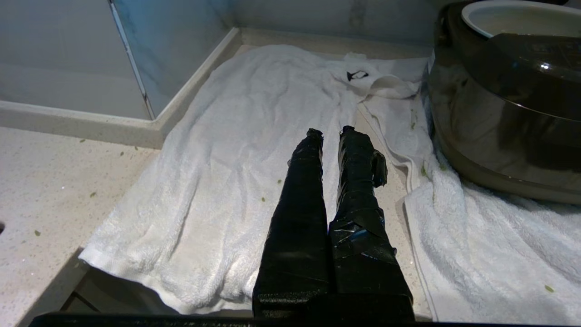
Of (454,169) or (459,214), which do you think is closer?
(459,214)

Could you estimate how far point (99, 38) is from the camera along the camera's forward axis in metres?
0.373

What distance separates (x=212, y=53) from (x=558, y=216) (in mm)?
649

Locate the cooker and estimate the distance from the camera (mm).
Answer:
(499, 113), 319 mm

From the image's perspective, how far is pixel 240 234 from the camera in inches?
14.47

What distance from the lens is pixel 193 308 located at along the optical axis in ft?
1.024

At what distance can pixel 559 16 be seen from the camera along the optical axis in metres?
0.479

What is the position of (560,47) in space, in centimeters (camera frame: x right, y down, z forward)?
(27.0, -12.1, 29.4)

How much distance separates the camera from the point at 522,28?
50.4 cm

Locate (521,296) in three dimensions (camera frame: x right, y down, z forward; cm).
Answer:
(24.6, 13.4, 31.3)

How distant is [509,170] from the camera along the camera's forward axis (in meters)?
0.348

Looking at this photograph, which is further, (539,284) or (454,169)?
(454,169)

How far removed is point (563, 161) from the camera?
0.317 m

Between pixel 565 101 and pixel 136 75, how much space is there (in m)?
0.491

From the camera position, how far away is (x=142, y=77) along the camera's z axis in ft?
1.354

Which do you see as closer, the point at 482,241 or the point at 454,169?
the point at 482,241

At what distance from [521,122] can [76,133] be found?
619 mm

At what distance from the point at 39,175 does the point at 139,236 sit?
22.1 centimetres
